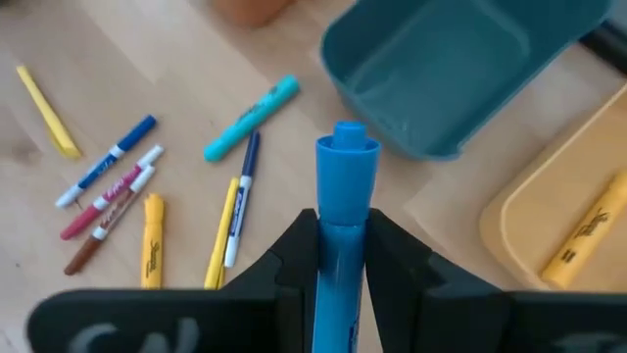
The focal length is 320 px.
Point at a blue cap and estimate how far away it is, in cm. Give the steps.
Location: (347, 151)
Endpoints: (348, 122), (348, 225)
Apparent span = 225 - 122 = 103 px
Physical span ≈ 3.1 cm
Distance from the camera = focal length * physical span / apparent span = 320 * 3.1 / 103 = 9.6 cm
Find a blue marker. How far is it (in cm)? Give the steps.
Location: (284, 91)
Endpoints: (206, 160), (296, 80)
Apparent span = sqrt((296 - 206)^2 + (160 - 80)^2) = 120 px
Physical span ≈ 12.0 cm
Distance from the camera = focal length * physical span / apparent span = 320 * 12.0 / 120 = 32.0 cm
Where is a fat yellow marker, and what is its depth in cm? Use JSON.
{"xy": [153, 204], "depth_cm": 31.4}
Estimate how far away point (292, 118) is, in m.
0.328
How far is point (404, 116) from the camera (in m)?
0.314
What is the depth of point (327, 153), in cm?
9.1
